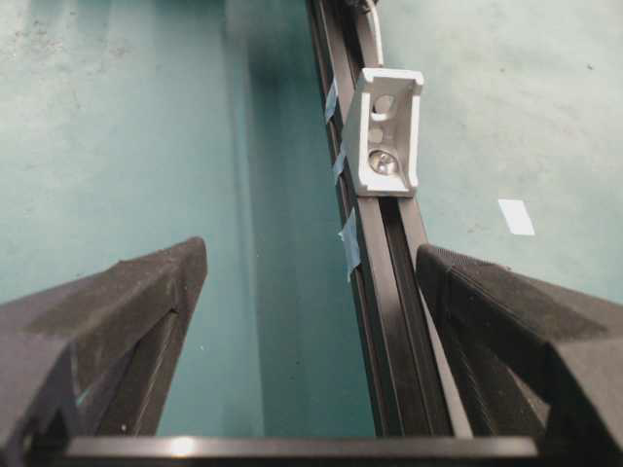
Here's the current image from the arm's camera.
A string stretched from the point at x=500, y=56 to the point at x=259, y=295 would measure 0.195 m.
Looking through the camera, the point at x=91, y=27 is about 0.272 m away.
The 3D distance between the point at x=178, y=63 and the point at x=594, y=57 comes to 0.220 m.
